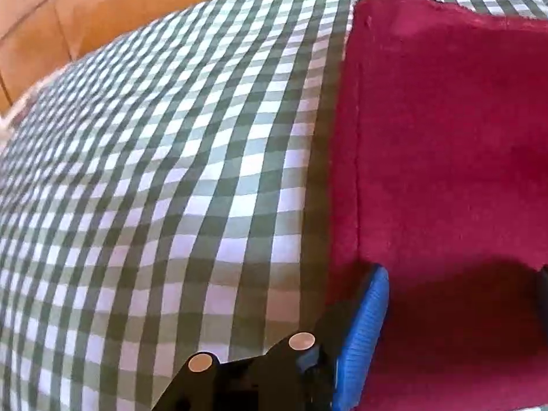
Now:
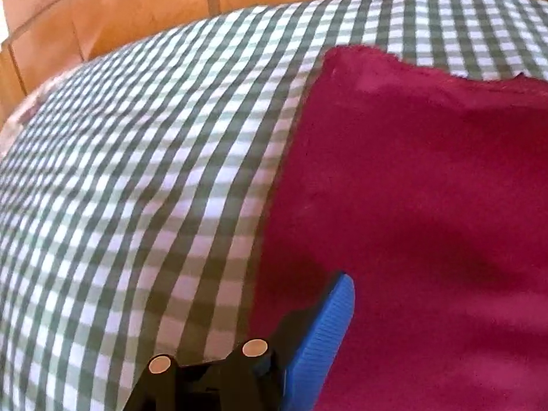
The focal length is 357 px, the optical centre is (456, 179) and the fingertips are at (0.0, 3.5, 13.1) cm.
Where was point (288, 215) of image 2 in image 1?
[349, 158]
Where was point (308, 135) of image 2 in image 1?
[356, 80]
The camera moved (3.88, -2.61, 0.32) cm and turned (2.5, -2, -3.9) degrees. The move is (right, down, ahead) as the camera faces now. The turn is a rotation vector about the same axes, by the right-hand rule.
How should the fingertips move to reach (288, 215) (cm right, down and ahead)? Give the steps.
Same point in image 1: (349, 158)
Lens distortion: too large to triangulate
Depth by eye: about 17.3 cm
Right of the camera: about -8.9 cm
Down from the camera: about 1.9 cm
From the fingertips = (right, down, depth) - fingertips = (-8.9, 1.9, 17.3) - (0.0, 3.5, 13.1) = (-8.9, -1.6, 4.2) cm
Between the fingers? no
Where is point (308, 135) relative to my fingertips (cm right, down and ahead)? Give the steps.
Same point in image 1: (356, 80)
Lens distortion: too large to triangulate
Depth by eye: about 21.1 cm
Right of the camera: about -9.4 cm
Down from the camera: about -2.8 cm
From the fingertips = (right, down, depth) - fingertips = (-9.4, -2.8, 21.1) - (0.0, 3.5, 13.1) = (-9.4, -6.3, 8.0) cm
Between the fingers? no
